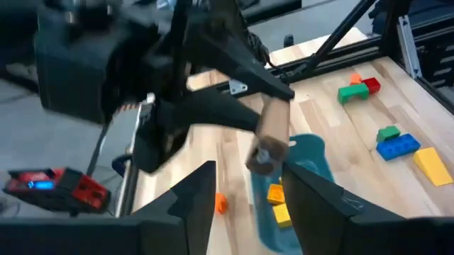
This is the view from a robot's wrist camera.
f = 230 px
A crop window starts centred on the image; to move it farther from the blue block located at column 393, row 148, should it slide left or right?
Left
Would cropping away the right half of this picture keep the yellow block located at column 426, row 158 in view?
No
